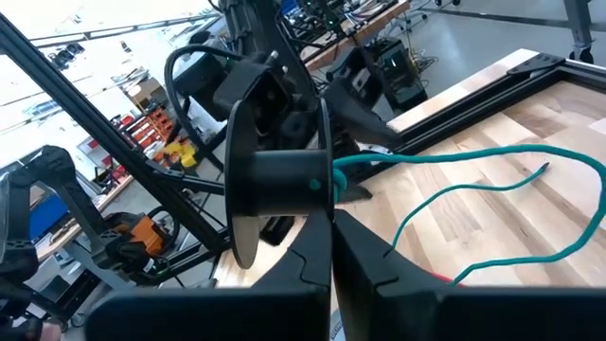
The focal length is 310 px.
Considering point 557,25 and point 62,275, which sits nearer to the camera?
point 557,25

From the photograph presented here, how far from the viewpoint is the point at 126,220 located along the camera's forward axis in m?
2.81

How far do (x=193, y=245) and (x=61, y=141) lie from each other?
14.539 ft

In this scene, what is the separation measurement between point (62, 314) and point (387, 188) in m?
3.42

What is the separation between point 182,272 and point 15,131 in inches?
176.53

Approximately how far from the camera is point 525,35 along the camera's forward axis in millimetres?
2334

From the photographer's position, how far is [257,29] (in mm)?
431

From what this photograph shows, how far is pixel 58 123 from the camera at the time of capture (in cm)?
406.3

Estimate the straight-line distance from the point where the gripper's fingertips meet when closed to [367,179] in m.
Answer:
0.50

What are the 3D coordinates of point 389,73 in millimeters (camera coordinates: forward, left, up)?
(2495, -720, 774)

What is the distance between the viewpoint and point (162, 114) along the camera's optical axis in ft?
15.88

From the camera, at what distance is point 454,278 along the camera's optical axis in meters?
0.34

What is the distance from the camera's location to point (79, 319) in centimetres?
279.4

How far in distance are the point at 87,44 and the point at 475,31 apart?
4864mm

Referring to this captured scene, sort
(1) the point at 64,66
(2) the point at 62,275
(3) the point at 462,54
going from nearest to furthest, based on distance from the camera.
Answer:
(3) the point at 462,54 → (2) the point at 62,275 → (1) the point at 64,66

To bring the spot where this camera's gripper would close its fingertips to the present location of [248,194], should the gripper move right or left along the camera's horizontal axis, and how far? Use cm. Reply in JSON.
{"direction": "left", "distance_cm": 3.0}

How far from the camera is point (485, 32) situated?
2.80 metres

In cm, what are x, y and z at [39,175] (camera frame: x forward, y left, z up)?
(67.2, 58.2, -1.7)

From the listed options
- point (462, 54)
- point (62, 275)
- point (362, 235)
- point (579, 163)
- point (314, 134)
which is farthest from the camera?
point (62, 275)

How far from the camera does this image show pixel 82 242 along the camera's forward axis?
2.48 metres

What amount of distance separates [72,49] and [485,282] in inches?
211.18

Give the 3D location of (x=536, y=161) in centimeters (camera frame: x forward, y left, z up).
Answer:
(39.5, -30.7, 0.9)

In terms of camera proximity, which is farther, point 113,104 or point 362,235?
point 113,104

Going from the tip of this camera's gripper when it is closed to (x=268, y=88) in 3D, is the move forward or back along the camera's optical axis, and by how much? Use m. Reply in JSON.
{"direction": "forward", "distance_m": 0.143}

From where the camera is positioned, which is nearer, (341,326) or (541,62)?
(341,326)

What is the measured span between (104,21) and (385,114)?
4278mm

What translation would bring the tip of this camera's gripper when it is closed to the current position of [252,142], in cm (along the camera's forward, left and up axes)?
(2.0, 3.1, 2.9)
